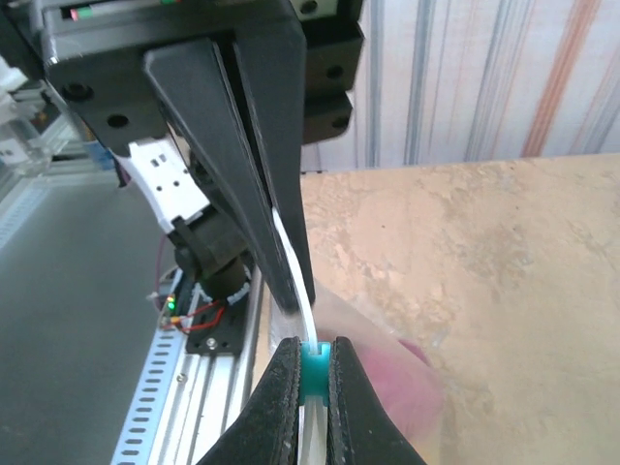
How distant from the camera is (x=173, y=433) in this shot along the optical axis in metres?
0.40

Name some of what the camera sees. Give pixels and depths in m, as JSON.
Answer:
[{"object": "light-blue slider", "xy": [313, 373], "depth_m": 0.089}]

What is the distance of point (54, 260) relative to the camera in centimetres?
60.9

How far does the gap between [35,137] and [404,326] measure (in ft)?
2.65

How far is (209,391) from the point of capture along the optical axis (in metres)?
0.43

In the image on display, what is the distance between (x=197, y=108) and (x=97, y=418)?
455mm

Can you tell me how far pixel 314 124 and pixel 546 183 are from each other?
0.59 meters

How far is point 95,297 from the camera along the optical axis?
54.5 cm

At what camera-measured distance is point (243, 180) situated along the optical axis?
0.10 m

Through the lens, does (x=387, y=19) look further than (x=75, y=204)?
No

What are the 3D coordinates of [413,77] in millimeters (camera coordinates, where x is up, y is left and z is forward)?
(253, -174, 628)

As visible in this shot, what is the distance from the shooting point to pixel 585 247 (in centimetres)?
50.9

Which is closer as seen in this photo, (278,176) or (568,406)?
(278,176)

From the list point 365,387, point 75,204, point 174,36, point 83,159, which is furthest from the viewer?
point 83,159

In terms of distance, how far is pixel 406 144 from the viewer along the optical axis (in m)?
0.72

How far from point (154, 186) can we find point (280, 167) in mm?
326

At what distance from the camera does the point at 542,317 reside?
17.60 inches

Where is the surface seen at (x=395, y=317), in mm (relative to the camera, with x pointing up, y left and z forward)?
(-107, -108, 470)
